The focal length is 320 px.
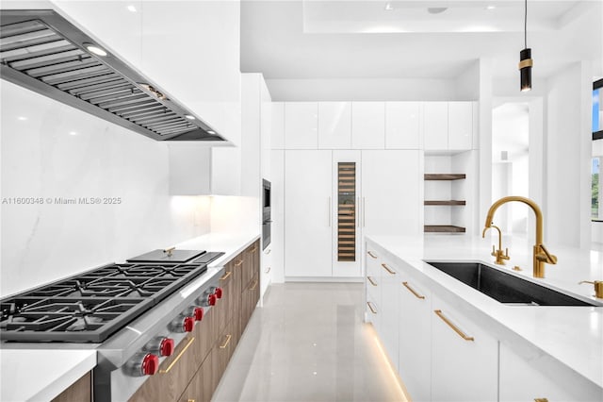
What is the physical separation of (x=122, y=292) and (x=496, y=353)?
4.08ft

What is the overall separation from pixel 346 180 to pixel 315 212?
2.05 feet

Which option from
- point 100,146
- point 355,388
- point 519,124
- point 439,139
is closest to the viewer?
point 100,146

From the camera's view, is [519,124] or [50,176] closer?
[50,176]

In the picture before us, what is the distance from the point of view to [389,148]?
4508 millimetres

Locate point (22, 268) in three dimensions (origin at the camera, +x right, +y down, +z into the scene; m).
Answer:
(-1.04, 0.25, 1.21)

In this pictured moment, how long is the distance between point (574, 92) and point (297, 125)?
398 cm

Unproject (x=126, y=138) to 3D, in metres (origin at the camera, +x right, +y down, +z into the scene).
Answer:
(-1.05, -0.38, 1.96)

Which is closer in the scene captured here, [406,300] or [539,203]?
[406,300]

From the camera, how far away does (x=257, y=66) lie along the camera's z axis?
4.63m

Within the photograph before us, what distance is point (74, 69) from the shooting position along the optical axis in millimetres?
1093

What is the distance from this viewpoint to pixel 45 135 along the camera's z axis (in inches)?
52.1

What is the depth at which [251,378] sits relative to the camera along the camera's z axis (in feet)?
7.07

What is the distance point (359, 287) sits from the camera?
435cm

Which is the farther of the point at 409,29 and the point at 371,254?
the point at 409,29

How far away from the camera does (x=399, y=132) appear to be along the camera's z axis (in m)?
4.50

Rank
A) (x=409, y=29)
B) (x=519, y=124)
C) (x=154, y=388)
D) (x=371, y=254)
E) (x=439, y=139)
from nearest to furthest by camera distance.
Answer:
(x=154, y=388) < (x=371, y=254) < (x=409, y=29) < (x=439, y=139) < (x=519, y=124)

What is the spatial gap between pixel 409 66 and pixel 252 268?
3561mm

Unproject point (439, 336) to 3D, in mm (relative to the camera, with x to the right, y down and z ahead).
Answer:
(549, 538, 1293)

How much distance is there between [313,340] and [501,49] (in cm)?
416

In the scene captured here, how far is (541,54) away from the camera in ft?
14.0

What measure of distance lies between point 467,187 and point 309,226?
2.26 meters

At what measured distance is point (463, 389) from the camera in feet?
3.57
